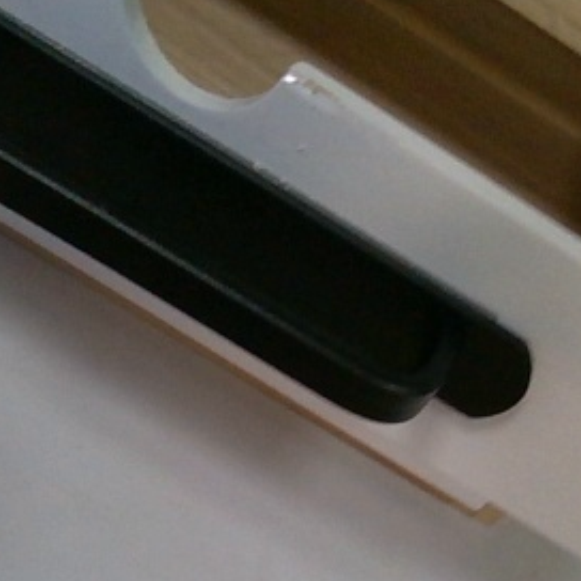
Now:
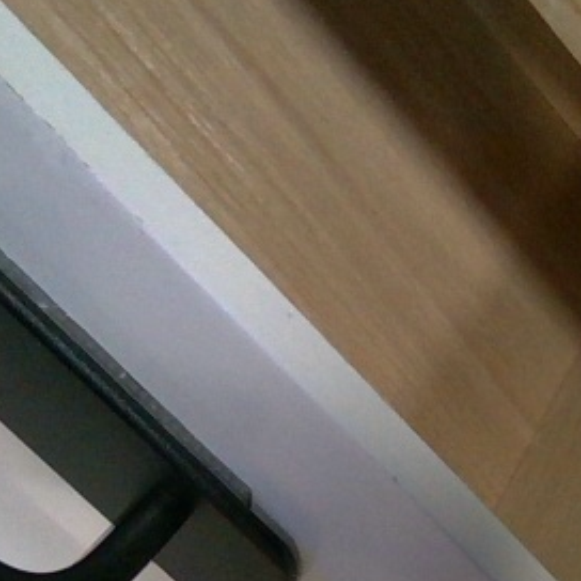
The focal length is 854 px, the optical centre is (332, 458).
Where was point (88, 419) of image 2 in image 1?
[397, 298]
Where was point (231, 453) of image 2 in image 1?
[484, 292]
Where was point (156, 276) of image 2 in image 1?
[436, 192]
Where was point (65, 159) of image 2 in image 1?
[382, 142]
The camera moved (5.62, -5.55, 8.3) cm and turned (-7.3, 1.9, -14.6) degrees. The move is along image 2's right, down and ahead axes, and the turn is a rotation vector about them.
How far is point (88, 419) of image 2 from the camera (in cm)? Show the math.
Same point in image 1: (397, 298)
Lens distortion: small
Corrected for the turn = (397, 298) rotated by (7.3, -1.9, 14.6) degrees = (424, 203)
Parallax in x = 424 - 88 = 336 px
Pixels from centre = 424 - 332 = 92 px
Depth = (focal length * move right - pixels from centre * move ahead) / parallax = (854 * 5.62 - 92 * 8.3) / 336 = (4799.48 - 763.6) / 336 = 4035.88 / 336 = 12.0 cm
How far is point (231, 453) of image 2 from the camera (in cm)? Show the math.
Same point in image 1: (484, 292)
Lens distortion: small
Corrected for the turn = (484, 292) rotated by (7.3, -1.9, 14.6) degrees = (511, 220)
Parallax in x = 511 - 231 = 280 px
Pixels from centre = 511 - 332 = 179 px
Depth = (focal length * move right - pixels from centre * move ahead) / parallax = (854 * 5.62 - 179 * 8.3) / 280 = (4799.48 - 1485.7) / 280 = 3313.78 / 280 = 11.8 cm
